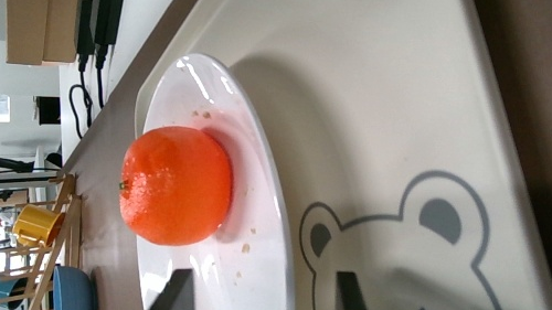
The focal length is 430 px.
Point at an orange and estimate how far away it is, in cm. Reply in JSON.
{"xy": [177, 172], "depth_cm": 24.3}
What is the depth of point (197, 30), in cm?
32.0
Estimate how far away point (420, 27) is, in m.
0.153
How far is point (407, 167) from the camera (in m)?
0.158
